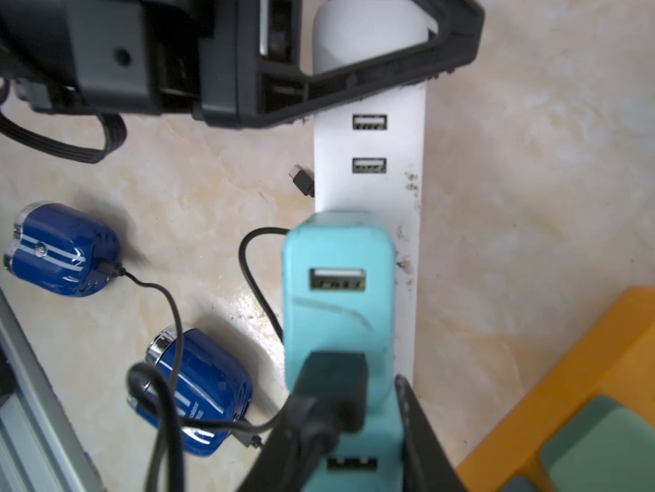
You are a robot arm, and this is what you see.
The camera is separated from the strip near (x=369, y=146) by 4 inches.
Pixel (x=27, y=252) is at a depth of 8 inches.
Relative to the camera, pixel (x=625, y=385) sits at a depth of 5 inches.
Between pixel (x=153, y=179) and the strip near (x=369, y=146), the distance is 8 inches.
Pixel (x=153, y=179) is at a depth of 9 inches.
The image puts pixel (x=196, y=461) at a depth of 8 inches.
Seen from the camera, pixel (x=74, y=280) lies at a depth of 8 inches.
